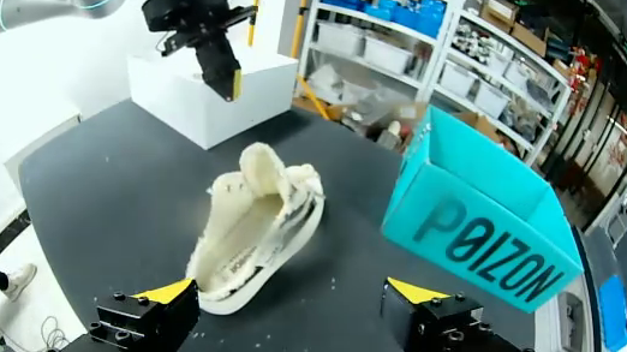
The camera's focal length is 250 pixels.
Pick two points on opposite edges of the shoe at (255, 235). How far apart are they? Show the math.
Actual size ≈ 12.4 cm
Edge pixels: (208, 190), (284, 263)
Size in the image = √((284 − 208)² + (263 − 190)²) = 105 px
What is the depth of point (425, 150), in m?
0.313
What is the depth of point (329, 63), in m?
2.337
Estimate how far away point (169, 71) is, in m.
0.428
